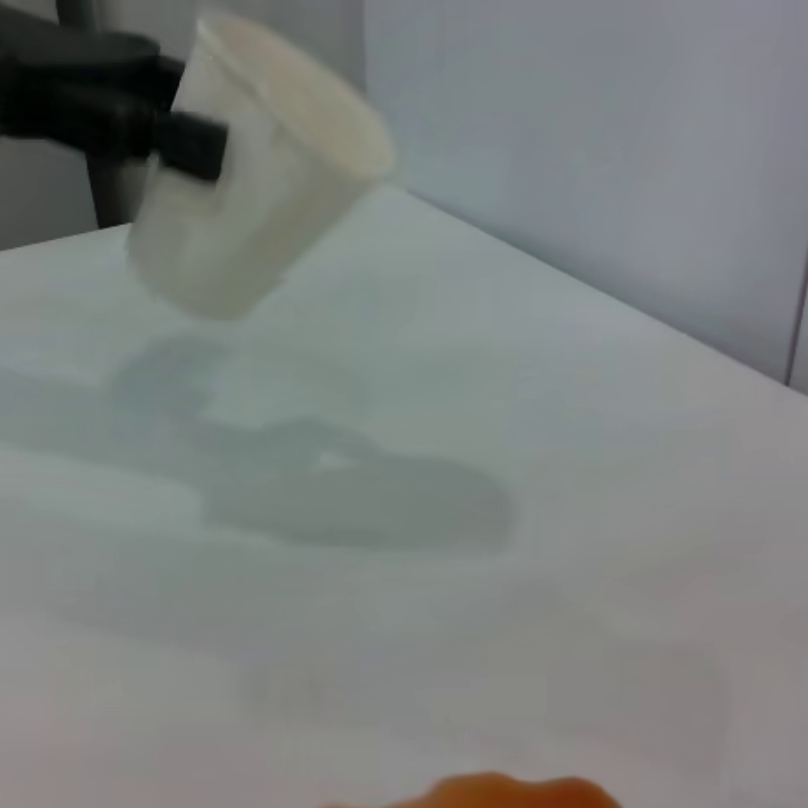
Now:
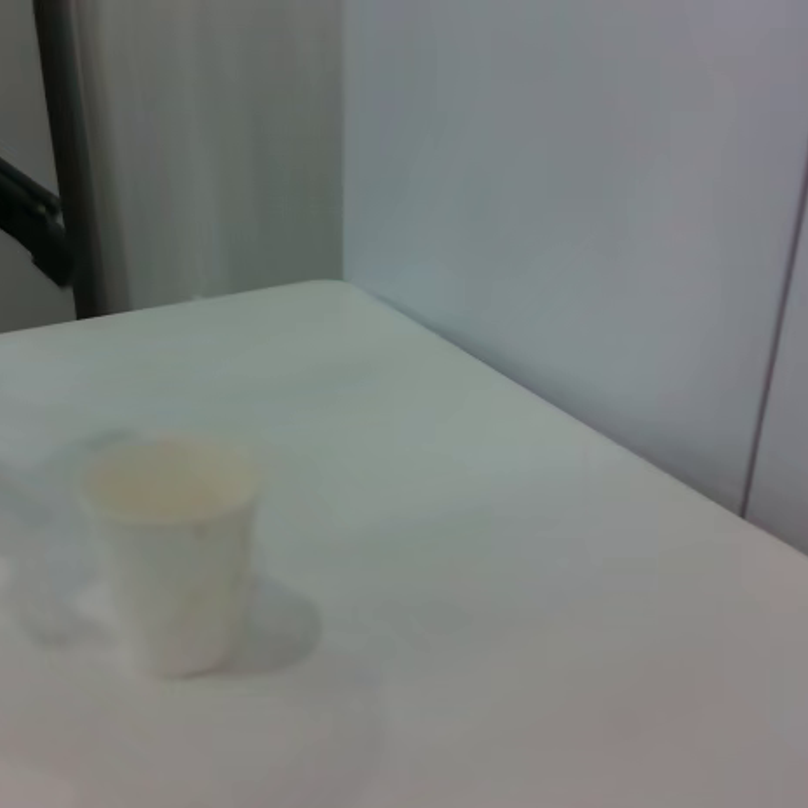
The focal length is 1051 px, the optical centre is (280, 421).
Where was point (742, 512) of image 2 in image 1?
[786, 380]
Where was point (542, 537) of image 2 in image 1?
[580, 415]
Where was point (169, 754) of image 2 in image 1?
[214, 632]
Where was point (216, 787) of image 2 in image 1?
[261, 661]
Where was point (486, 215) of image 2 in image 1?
[518, 91]
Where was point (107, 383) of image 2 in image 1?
[134, 282]
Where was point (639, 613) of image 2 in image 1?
[681, 485]
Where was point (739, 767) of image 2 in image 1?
[784, 628]
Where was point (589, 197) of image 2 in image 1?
[626, 64]
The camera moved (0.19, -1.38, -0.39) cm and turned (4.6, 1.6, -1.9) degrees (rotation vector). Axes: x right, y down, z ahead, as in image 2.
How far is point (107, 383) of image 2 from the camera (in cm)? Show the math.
Same point in image 1: (134, 282)
Lens distortion: small
Corrected for the turn = (134, 282) rotated by (-4.6, -1.6, 1.9) degrees = (108, 362)
Parallax in y = 362 - 383 = -21 px
Pixels from centre = 362 - 421 = -59 px
Depth = (focal length * move down - pixels from centre * move ahead) / parallax = (1051 * (-1.38) - (-59) * (-0.39)) / (-21) = (-1450.38 - 23.01) / (-21) = -1473.39 / (-21) = 70.2 cm
